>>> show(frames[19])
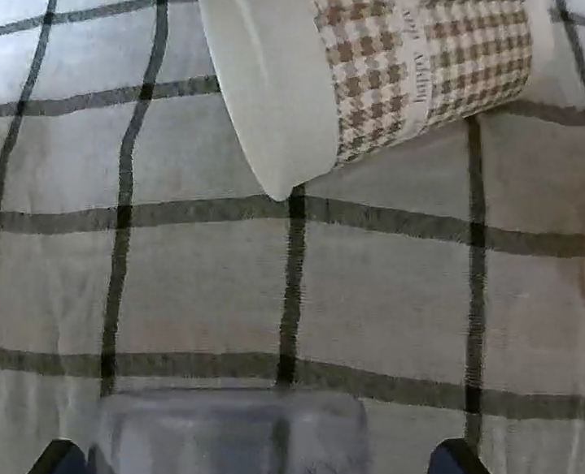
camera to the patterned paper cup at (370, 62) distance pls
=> Looks like 11 cm.
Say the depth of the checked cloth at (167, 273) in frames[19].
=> Close to 16 cm.
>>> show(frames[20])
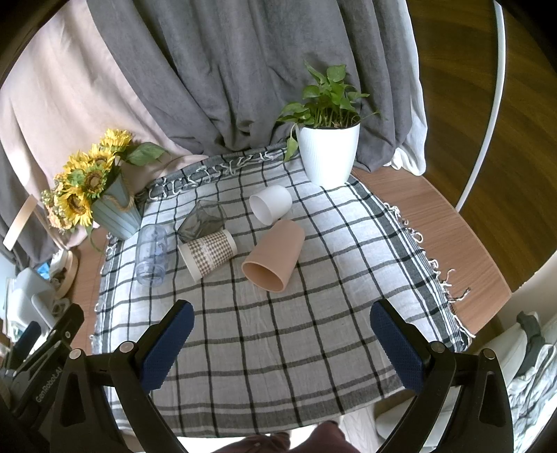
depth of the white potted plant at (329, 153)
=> That's 40 cm.
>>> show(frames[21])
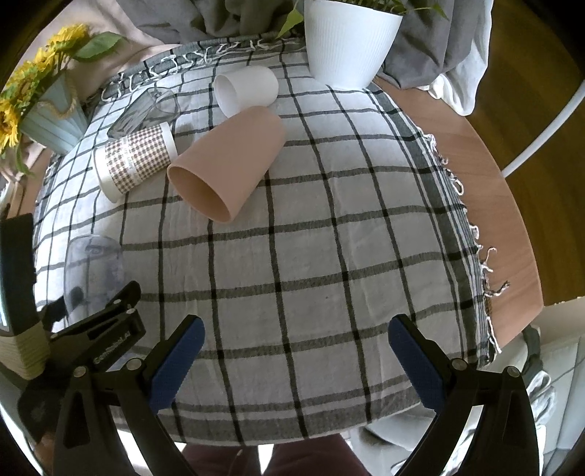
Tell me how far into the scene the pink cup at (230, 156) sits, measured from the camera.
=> Estimated at 16 cm.
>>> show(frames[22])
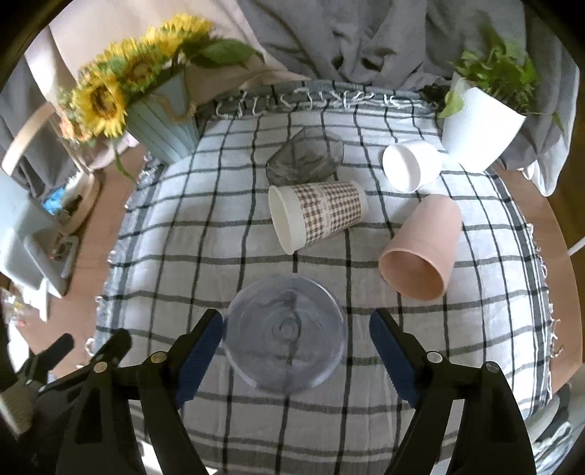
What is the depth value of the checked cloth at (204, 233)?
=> Close to 28 cm.
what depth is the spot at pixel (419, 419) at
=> Somewhere near 4 cm.
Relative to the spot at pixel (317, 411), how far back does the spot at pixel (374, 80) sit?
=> Roughly 16 cm.
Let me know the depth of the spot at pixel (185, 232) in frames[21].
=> About 20 cm from the camera.
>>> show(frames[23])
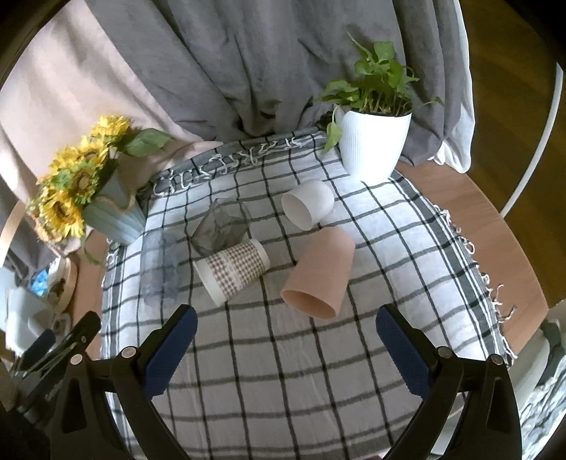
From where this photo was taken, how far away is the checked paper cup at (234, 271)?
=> The depth is 27 cm.
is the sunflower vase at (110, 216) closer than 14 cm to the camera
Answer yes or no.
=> no
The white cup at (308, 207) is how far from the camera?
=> Its depth is about 31 cm.
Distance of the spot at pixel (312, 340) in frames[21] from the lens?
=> The depth is 18 cm.
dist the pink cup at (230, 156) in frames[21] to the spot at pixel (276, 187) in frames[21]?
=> That's roughly 7 cm.
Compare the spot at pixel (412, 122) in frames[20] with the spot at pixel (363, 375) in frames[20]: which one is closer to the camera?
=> The spot at pixel (363, 375) in frames[20] is closer.
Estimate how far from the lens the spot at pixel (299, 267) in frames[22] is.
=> 25 cm from the camera.
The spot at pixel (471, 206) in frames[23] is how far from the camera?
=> I'd say 33 cm.
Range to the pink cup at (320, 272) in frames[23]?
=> 24 cm, roughly.
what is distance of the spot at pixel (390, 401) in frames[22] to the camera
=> 17 cm or so.
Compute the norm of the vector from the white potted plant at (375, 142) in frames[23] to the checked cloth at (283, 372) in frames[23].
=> I'd say 37 cm.
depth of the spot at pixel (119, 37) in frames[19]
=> Looks like 20 cm.
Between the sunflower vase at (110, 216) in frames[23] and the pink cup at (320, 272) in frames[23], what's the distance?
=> roughly 41 cm
